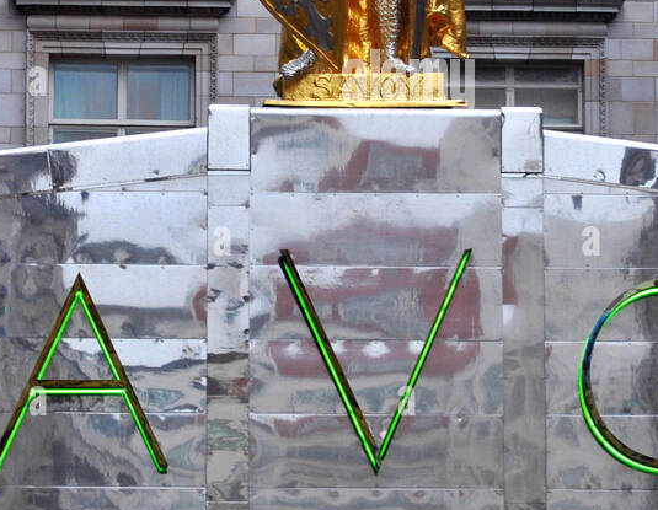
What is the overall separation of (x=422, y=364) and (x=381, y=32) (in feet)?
10.0

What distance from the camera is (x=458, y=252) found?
86.1 feet

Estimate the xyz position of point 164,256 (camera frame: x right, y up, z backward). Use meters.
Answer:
(-1.30, -0.01, -26.26)

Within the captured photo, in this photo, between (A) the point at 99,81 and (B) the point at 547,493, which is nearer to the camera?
(B) the point at 547,493

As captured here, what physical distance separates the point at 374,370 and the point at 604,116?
68.4 feet

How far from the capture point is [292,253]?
26264 mm

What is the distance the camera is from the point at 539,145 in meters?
26.3

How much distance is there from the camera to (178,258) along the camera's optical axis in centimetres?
2626

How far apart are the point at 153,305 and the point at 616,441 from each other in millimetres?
3788

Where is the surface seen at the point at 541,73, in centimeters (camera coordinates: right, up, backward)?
(300, 257, -4691)

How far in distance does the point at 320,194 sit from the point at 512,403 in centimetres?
224

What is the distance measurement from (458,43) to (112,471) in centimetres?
473

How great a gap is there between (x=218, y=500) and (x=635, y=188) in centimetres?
410

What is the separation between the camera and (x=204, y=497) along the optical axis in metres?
26.0

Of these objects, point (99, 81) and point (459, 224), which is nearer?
point (459, 224)

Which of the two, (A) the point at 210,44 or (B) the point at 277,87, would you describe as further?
(A) the point at 210,44

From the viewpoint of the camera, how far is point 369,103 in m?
26.8

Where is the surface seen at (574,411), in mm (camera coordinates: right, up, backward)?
(1925, -1222, -26067)

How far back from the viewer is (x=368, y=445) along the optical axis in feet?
85.3

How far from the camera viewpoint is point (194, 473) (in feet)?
85.4

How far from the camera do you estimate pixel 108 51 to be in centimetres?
4648
